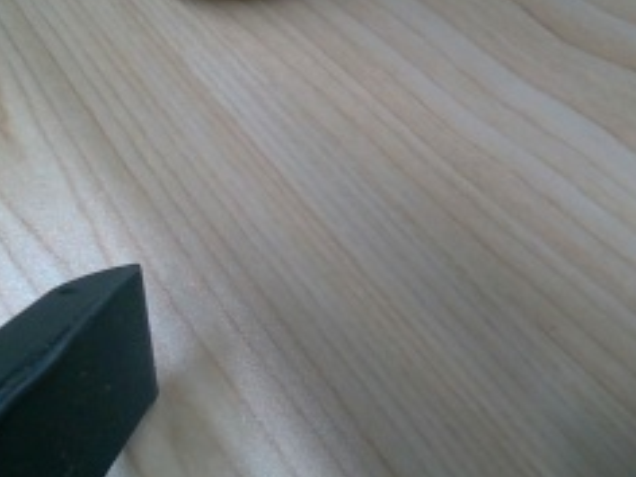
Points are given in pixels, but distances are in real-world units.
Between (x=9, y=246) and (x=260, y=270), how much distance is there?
5.2 cm

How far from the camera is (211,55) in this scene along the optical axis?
148 mm

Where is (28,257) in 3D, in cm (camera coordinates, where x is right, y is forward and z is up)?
(-5.8, 12.6, -0.4)

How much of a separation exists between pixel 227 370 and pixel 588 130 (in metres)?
0.09

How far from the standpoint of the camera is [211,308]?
0.12 meters

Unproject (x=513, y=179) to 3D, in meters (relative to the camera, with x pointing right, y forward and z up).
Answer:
(0.043, 0.124, 0.013)

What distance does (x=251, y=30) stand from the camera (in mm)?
151

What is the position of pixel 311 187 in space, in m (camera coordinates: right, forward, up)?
(-0.001, 0.128, 0.011)

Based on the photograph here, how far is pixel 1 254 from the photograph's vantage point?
127 mm

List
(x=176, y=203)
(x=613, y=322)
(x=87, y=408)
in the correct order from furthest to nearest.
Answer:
(x=176, y=203)
(x=613, y=322)
(x=87, y=408)

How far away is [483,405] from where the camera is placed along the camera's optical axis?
0.10m

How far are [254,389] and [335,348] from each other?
1.6 centimetres

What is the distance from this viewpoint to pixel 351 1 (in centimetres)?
15.4

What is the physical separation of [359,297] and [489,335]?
0.03 meters

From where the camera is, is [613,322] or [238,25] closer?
[613,322]

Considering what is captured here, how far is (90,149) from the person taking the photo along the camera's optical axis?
0.451ft

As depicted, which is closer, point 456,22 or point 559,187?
point 559,187

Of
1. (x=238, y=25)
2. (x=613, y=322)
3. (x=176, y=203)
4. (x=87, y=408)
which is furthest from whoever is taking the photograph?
(x=238, y=25)

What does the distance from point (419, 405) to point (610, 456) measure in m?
0.03

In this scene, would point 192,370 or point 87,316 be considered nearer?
point 87,316

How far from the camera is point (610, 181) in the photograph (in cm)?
12.2

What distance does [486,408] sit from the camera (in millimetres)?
103

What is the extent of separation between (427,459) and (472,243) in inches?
1.71
